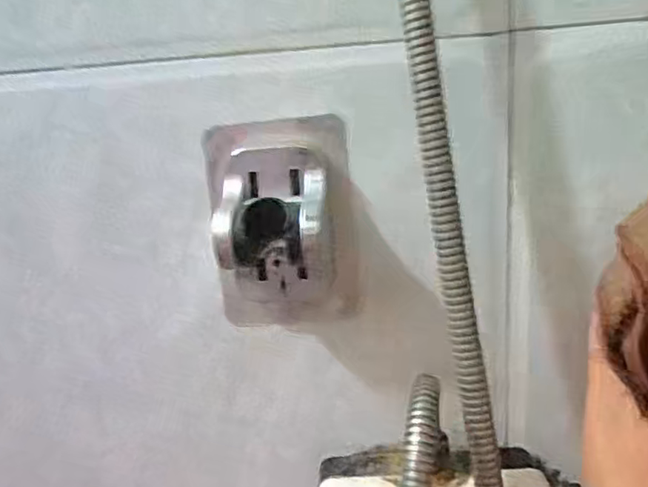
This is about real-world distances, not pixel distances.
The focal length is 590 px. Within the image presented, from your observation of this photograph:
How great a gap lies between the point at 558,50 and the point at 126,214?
9.86 inches

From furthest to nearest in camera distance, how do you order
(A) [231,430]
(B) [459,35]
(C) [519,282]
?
(A) [231,430]
(C) [519,282]
(B) [459,35]

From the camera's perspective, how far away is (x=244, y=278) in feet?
1.077

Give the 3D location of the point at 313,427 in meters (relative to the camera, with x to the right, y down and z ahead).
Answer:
(-0.007, 0.110, 0.357)

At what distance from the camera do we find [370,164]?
321 millimetres

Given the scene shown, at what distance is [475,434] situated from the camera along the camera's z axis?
0.958ft

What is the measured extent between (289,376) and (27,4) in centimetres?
26.1

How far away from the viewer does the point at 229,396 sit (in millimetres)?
362

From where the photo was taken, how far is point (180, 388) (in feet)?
1.210

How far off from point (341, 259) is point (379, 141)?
0.223 feet

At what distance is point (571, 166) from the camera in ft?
1.019

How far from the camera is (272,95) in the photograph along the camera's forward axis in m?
0.315

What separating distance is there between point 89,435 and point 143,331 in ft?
0.278

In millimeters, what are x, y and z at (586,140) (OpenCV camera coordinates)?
(131, -52, 307)

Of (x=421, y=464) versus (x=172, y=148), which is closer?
(x=421, y=464)

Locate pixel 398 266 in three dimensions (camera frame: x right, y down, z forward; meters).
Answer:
(0.041, 0.013, 0.337)

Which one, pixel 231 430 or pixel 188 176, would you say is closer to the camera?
pixel 188 176

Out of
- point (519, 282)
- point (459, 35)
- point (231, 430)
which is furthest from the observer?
point (231, 430)

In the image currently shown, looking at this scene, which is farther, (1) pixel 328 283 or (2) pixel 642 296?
(1) pixel 328 283

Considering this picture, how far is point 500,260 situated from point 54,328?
27.3 centimetres

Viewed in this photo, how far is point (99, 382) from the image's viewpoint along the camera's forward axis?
14.68 inches

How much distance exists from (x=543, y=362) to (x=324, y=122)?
178mm

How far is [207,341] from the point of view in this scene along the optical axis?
1.167 feet
